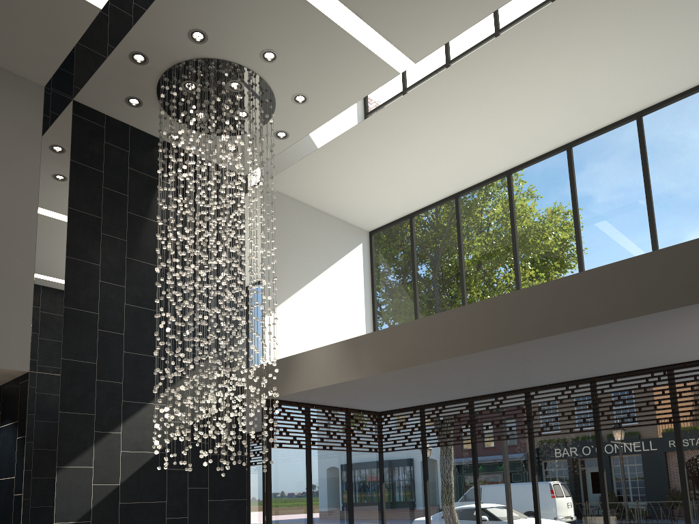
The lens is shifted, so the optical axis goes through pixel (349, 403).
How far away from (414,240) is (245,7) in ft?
15.0

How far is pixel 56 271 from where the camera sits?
6.18 meters

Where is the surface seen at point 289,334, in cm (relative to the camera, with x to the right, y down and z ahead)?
(-87, -98, 843)

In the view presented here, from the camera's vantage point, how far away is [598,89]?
669 centimetres

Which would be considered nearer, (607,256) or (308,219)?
(607,256)

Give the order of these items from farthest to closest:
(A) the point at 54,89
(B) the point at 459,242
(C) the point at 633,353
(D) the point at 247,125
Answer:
(B) the point at 459,242 > (D) the point at 247,125 > (A) the point at 54,89 > (C) the point at 633,353

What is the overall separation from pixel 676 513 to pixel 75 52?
7905mm

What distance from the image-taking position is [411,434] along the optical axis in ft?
29.4

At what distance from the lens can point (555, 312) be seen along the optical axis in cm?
517

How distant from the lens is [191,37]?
18.9 ft

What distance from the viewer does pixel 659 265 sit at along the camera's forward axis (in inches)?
182

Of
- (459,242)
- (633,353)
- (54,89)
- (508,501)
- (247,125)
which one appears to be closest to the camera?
(633,353)

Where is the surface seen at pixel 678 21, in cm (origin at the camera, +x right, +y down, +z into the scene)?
(321, -373, 575)

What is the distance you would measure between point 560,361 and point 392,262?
13.9 ft

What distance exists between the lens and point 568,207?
764cm

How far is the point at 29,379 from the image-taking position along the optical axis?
583 cm

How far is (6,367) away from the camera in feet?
18.7

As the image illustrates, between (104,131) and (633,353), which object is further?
(104,131)

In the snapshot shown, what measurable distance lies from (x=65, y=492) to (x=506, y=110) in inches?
258

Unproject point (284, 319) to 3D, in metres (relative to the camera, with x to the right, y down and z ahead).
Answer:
(-0.92, -1.20, 8.41)

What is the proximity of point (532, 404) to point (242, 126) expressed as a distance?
4861 millimetres

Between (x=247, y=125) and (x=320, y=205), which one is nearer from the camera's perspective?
(x=247, y=125)

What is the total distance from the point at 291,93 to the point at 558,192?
3.67m
